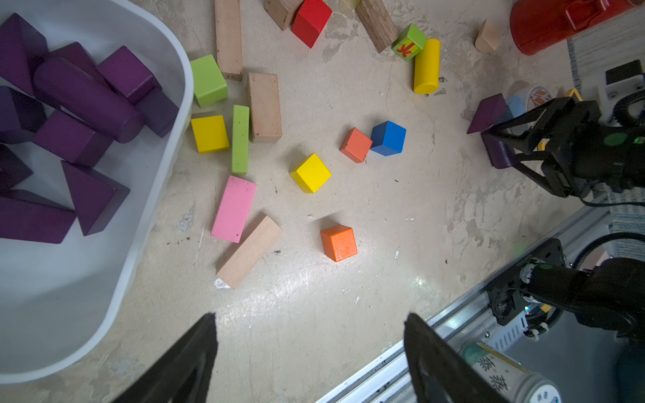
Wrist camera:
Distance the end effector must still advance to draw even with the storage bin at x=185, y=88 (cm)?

12.2 cm

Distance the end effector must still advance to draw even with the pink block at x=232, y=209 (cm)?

13.4 cm

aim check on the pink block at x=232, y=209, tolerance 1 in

No

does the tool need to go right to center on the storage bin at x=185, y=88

No

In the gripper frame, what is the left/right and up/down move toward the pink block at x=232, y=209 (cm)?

7.9 cm left / 2.5 cm down

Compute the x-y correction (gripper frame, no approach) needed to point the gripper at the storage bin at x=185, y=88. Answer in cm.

9.4 cm left / 7.9 cm up

